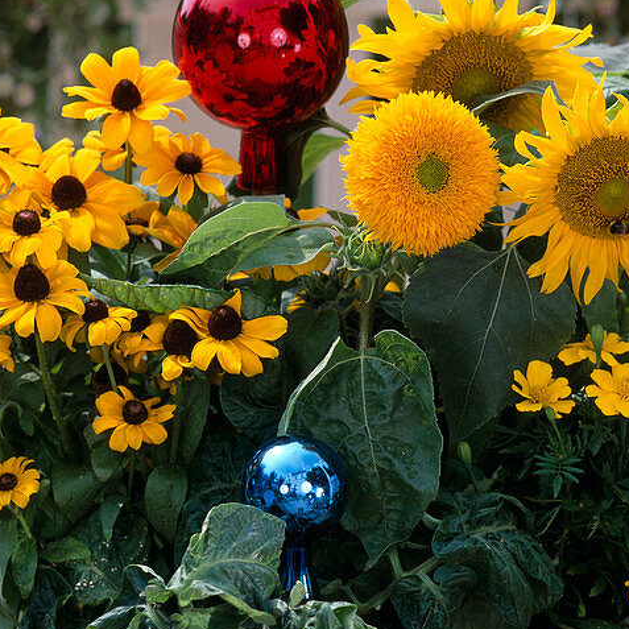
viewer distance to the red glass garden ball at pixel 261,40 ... 1.5 meters
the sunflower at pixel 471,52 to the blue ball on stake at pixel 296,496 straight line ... 0.3 meters
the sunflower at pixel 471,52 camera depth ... 1.5 meters
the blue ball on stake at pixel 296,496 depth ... 1.4 meters
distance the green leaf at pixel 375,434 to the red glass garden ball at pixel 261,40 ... 0.3 meters
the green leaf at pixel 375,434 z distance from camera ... 1.4 meters
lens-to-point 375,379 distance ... 1.4 meters
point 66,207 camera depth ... 1.5 meters
